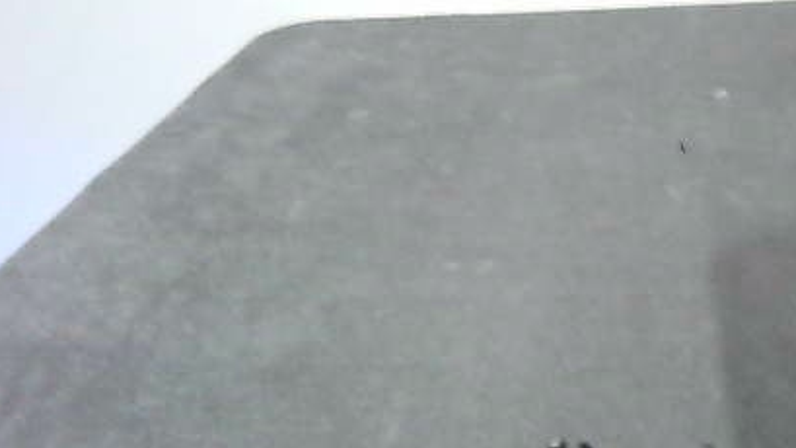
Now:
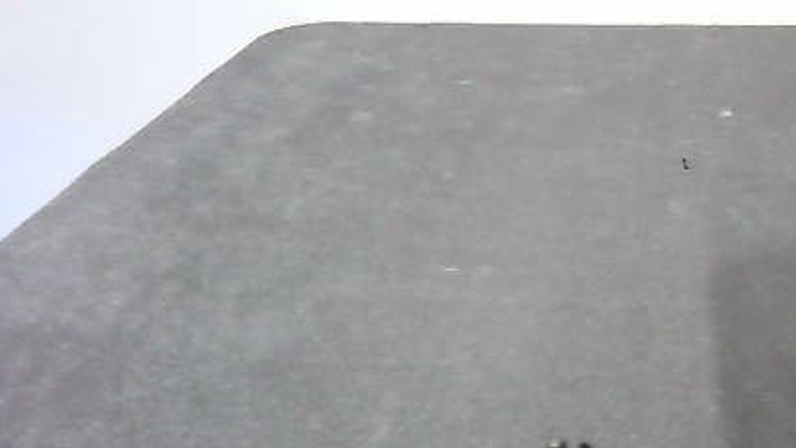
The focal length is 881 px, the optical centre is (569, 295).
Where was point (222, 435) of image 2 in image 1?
[236, 441]
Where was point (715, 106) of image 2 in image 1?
[710, 87]
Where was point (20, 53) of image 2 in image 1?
[18, 66]
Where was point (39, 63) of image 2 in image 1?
[38, 74]
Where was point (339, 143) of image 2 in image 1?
[338, 142]
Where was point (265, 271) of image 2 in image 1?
[270, 276]
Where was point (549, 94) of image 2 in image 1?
[545, 83]
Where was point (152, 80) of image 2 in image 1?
[150, 86]
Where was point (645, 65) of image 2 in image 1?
[639, 48]
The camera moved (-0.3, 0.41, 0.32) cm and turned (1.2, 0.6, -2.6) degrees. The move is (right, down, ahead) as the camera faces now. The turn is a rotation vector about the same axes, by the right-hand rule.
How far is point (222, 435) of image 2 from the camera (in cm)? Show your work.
In image 1: (236, 441)
Lens distortion: small
Corrected for the turn = (236, 441) rotated by (-1.2, -0.6, 2.6) degrees = (217, 445)
Parallax in y = 445 − 435 = 10 px
Pixels from centre = 445 − 295 = 150 px
Depth = (focal length × move down − pixels from centre × move ahead) ÷ parallax = (881 × 0.41 − 150 × 0.32) ÷ 10 = (361.21 − 48) ÷ 10 = 313.21 ÷ 10 = 31.3 cm
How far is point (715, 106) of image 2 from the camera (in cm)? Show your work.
In image 1: (710, 87)
Lens distortion: small
Corrected for the turn = (710, 87) rotated by (-1.2, -0.6, 2.6) degrees = (709, 113)
Parallax in y = 113 − 106 = 7 px, too small to triangulate
Depth ≈ 57.8 cm
